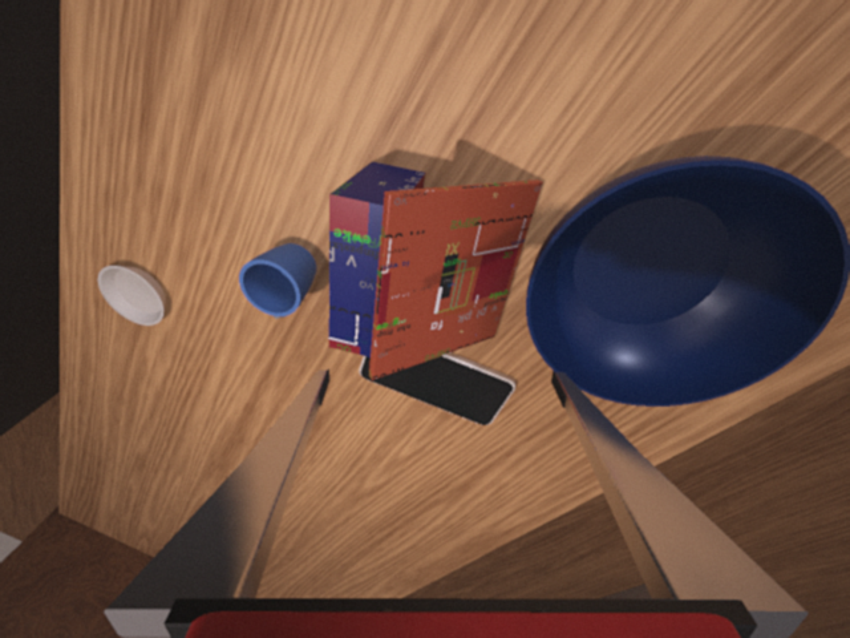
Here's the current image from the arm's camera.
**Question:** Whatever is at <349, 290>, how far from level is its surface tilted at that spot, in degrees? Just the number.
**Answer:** 0

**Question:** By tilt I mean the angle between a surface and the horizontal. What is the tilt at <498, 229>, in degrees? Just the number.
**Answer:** 45

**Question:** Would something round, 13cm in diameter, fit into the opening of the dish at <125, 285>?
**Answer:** Nope.

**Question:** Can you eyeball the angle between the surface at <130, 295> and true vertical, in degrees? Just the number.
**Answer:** 88

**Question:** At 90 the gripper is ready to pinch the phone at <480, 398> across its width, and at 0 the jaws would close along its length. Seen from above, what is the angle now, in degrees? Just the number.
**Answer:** 18

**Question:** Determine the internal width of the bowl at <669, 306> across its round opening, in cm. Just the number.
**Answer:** 17

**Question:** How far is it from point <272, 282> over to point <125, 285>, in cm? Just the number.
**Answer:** 18

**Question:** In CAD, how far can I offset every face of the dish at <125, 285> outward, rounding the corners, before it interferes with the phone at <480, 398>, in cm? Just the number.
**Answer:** 20

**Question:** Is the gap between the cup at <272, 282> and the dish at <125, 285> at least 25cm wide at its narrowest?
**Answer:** Nope.

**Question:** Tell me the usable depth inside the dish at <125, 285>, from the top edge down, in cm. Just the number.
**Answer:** 1

